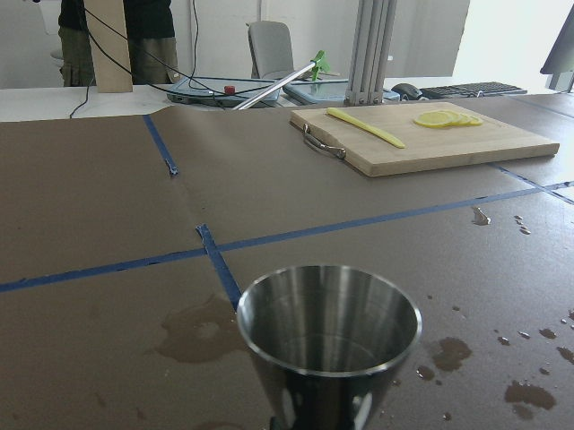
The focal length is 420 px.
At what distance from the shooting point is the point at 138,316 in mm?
272

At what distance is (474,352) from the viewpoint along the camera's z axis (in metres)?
0.26

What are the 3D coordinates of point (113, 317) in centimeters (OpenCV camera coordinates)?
(-11.2, 6.5, 26.9)

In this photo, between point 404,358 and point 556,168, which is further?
point 556,168

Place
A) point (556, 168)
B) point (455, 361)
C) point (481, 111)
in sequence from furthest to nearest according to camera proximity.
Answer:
point (481, 111) → point (556, 168) → point (455, 361)

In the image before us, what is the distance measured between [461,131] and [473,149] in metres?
0.08

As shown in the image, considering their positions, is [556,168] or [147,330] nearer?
[147,330]

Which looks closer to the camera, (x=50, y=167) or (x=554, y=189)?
(x=50, y=167)

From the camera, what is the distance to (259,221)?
387 millimetres

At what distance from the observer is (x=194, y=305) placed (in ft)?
0.93

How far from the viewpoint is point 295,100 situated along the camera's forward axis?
121.1 cm

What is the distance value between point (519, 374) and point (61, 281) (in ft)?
1.01

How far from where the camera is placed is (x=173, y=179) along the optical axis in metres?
0.46

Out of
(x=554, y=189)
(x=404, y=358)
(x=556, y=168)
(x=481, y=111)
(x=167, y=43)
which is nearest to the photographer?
(x=404, y=358)

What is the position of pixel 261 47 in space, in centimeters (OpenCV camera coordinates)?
(-12.5, -82.2, 201.1)

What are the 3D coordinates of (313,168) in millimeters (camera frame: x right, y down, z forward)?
(32, -59, 507)

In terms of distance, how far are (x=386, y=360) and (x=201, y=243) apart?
20.9 centimetres

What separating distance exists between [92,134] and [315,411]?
20.75 inches

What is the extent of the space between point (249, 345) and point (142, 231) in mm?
234

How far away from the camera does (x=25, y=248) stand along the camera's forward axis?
1.079 ft

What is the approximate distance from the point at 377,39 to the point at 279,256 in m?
0.53

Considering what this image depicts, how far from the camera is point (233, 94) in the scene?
3.579 ft

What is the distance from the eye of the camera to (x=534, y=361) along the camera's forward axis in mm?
258
